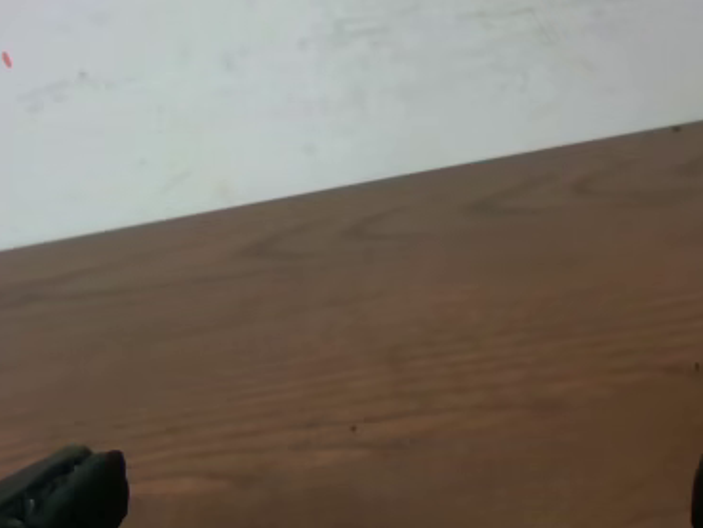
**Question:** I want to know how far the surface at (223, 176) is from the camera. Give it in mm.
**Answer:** The camera is 599 millimetres from the surface at (223, 176).

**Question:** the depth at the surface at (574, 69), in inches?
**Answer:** It's roughly 22.7 inches from the lens.

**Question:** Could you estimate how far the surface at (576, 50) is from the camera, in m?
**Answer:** It's roughly 0.570 metres from the lens.

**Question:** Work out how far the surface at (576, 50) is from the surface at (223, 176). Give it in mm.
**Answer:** I get 355 millimetres.

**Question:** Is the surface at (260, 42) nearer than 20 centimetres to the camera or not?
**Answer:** No

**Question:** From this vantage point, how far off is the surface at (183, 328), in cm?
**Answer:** The surface at (183, 328) sits about 44.5 centimetres away.

